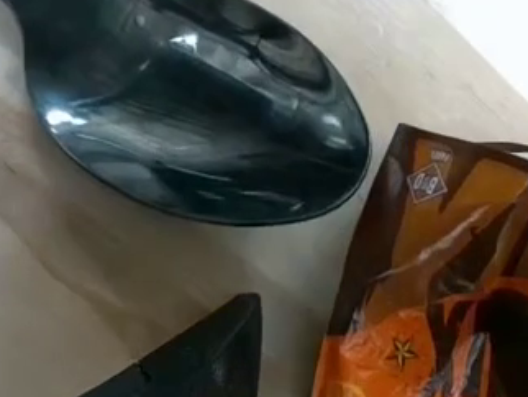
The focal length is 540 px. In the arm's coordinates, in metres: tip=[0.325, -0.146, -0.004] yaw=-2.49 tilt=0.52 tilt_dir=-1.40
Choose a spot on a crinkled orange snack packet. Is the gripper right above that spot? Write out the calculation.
Crinkled orange snack packet: pixel (479, 333)
Spot straight below the gripper: (388, 322)
Offset right in the image ≈ 0.016 m
Offset up in the image ≈ -0.002 m
Image right, in the arm's axes = (cos(yaw), sin(yaw)) = (cos(-2.49), sin(-2.49)) = (-0.795, -0.606)
Image up, in the arm's axes = (-sin(yaw), cos(yaw)) = (0.606, -0.795)
Move = offset right · image right + offset up · image up = 0.016 · (-0.795, -0.606) + (-0.002) · (0.606, -0.795) = (-0.014, -0.008) m
Goal = tip + move = (0.325, -0.146) + (-0.014, -0.008) = (0.311, -0.154) m
Distance to move = √((-0.014)² + (-0.008)²) = 0.016 m
Lined up (within 0.02 m)? 0.016 < 0.02, so yes
